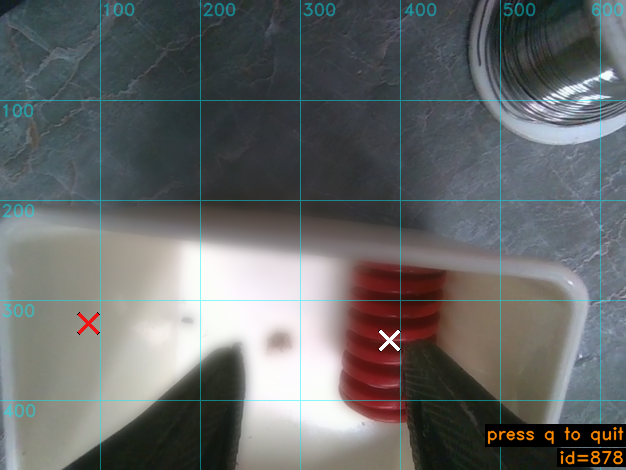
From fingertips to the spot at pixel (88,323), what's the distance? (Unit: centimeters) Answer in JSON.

{"result_cm": 5.7}

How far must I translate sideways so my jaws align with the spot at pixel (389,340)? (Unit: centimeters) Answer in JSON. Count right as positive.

{"right_cm": 2.4}

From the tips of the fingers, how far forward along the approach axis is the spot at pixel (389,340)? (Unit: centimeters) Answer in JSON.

{"result_cm": 2.2}

